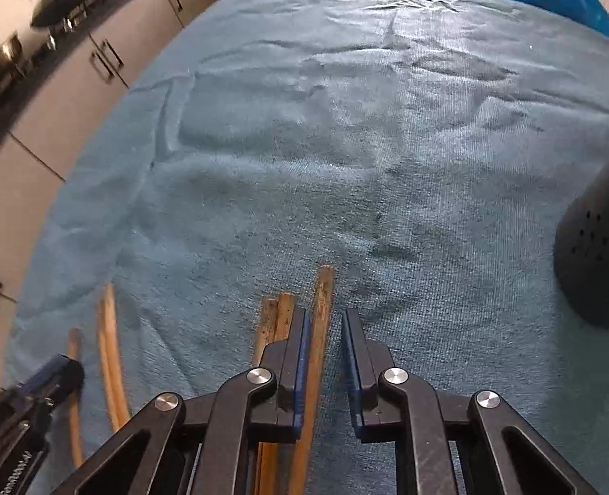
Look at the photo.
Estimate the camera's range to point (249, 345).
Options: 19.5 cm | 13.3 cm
13.3 cm
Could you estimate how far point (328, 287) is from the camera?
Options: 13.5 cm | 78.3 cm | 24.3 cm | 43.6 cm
13.5 cm
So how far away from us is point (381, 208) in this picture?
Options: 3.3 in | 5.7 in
5.7 in
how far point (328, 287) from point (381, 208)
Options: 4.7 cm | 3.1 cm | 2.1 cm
4.7 cm
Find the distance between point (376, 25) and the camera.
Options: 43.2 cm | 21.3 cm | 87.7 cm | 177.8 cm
21.3 cm
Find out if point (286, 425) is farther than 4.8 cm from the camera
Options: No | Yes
Yes
